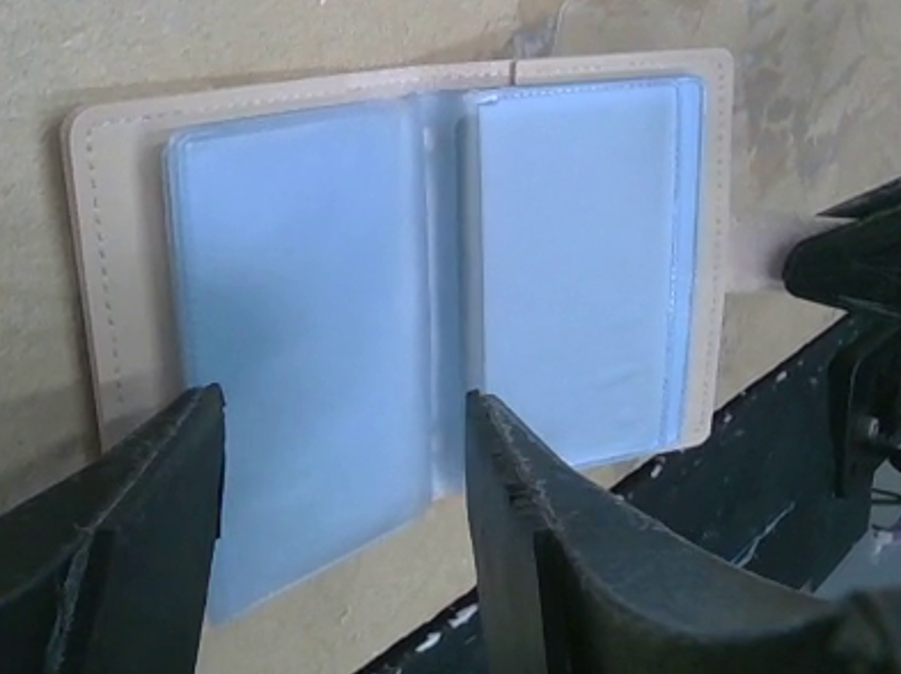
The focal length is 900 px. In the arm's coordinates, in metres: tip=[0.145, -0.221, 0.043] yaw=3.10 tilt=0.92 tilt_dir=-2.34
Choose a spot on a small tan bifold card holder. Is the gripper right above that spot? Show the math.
Small tan bifold card holder: at (358, 251)
Where the gripper would land: (253, 368)
Gap right in the image ≈ 0.025 m
Gap up in the image ≈ 0.020 m
Image right, in the arm's axes = (cos(yaw), sin(yaw)) = (cos(3.10), sin(3.10)) = (-0.999, 0.042)
Image up, in the arm's axes = (-sin(yaw), cos(yaw)) = (-0.042, -0.999)
Move = gap right × image right + gap up × image up = 0.025 × (-0.999, 0.042) + 0.020 × (-0.042, -0.999) = (-0.026, -0.019) m
New position = tip + move = (0.145, -0.221) + (-0.026, -0.019) = (0.119, -0.240) m
Distance to move = √((-0.026)² + (-0.019)²) = 0.032 m
Lined up (within 0.02 m)? 0.032 ≥ 0.02, so no
